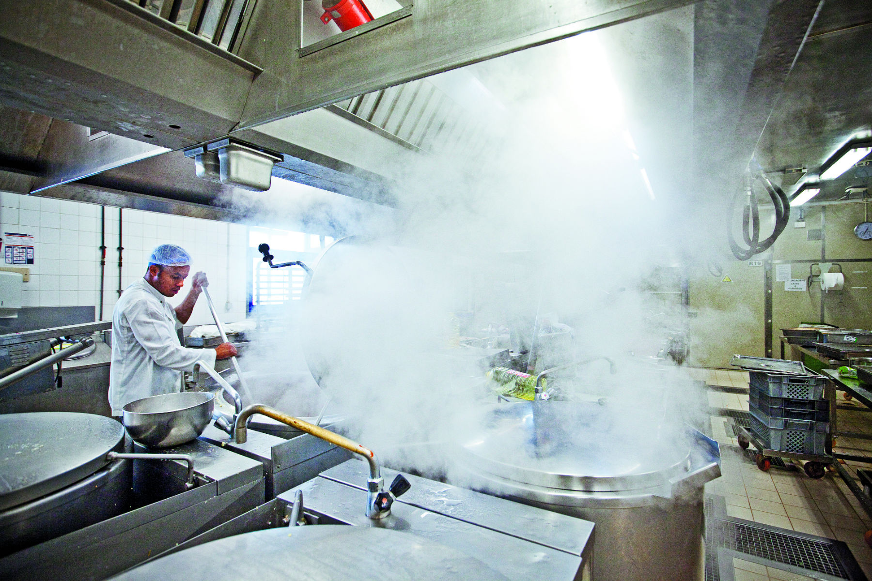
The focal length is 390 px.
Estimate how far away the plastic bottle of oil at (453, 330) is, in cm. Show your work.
Endpoints: (454, 314), (453, 347)
Physical size ≈ 20.1 cm
Size in the image = √((454 − 453)² + (347 − 314)²) = 33 px
Distance = focal length × physical size ÷ size in the image = 390 × 20.1 ÷ 33 = 237.5 cm
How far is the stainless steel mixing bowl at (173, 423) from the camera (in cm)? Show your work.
Endpoints: (123, 420), (213, 409)
Physical size ≈ 27.9 cm
Size in the image = √((213 − 123)² + (420 − 409)²) = 91 px
Distance = focal length × physical size ÷ size in the image = 390 × 27.9 ÷ 91 = 119.6 cm
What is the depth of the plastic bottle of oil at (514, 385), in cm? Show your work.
Endpoints: (486, 375), (536, 386)
Physical size ≈ 26.3 cm
Size in the image = √((536 − 486)² + (386 − 375)²) = 51 px
Distance = focal length × physical size ÷ size in the image = 390 × 26.3 ÷ 51 = 201.1 cm
